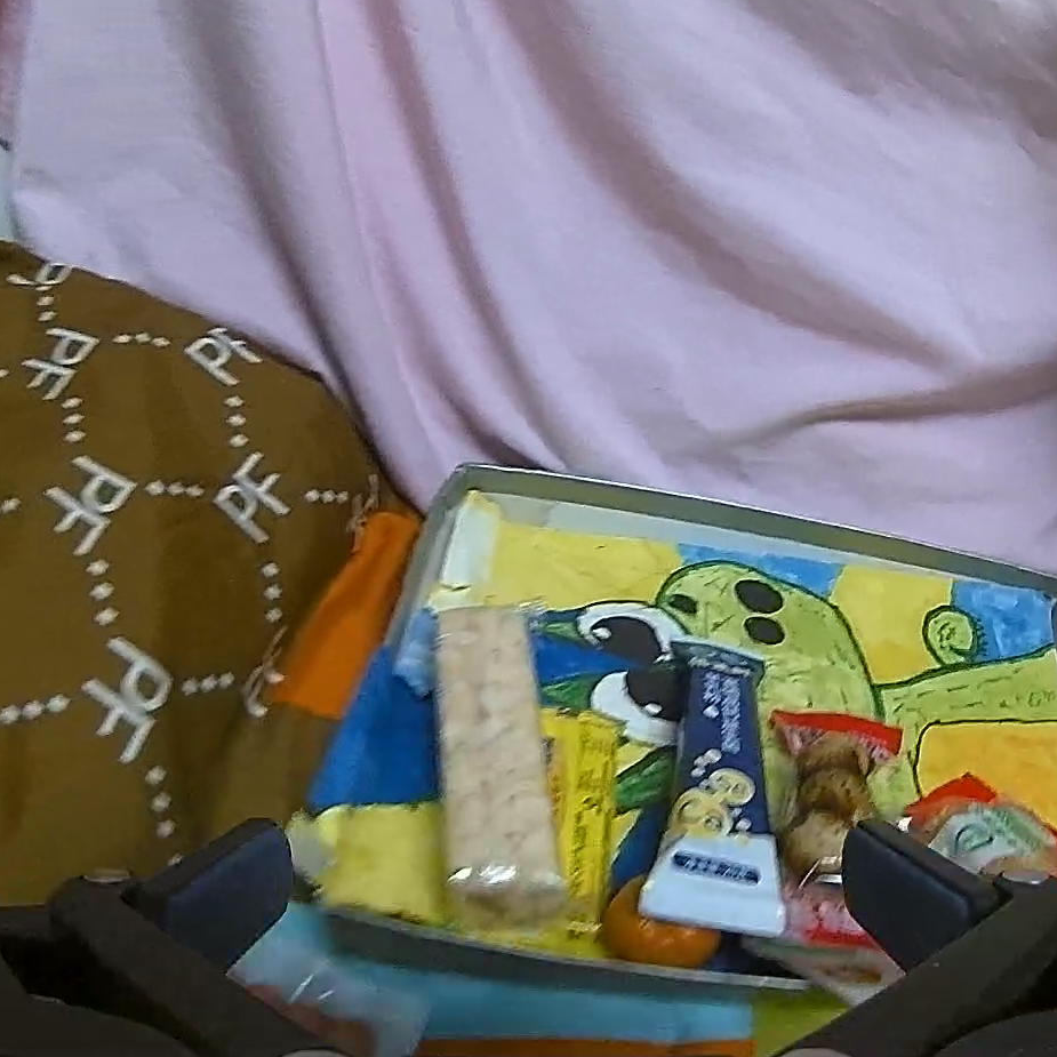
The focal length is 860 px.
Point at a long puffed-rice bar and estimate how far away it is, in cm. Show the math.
Location: (495, 771)
Edge pixels: (440, 770), (547, 763)
Size in the image = √((547 - 440)² + (770 - 763)²) = 107 px
Real size ≈ 3.6 cm
Distance from the camera = focal length × real size / size in the image = 860 × 3.6 / 107 = 28.9 cm
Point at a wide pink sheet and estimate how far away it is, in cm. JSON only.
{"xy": [615, 177], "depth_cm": 38.7}
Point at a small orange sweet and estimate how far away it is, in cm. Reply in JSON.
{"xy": [655, 937], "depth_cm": 25.4}
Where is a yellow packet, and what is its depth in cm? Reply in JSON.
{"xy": [586, 817], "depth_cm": 30.3}
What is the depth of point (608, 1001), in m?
0.27
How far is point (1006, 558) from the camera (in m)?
0.45
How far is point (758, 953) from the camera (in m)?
0.25
